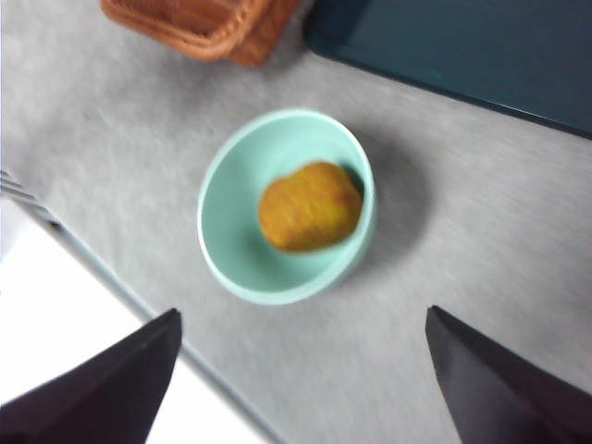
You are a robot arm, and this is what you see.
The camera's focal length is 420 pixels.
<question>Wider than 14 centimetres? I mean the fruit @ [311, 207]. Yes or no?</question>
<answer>No.</answer>
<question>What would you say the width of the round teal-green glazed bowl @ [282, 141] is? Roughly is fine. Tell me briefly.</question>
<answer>12 centimetres or so.</answer>
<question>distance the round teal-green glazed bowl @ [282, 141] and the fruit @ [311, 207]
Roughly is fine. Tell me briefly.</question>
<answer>About 6 centimetres apart.</answer>
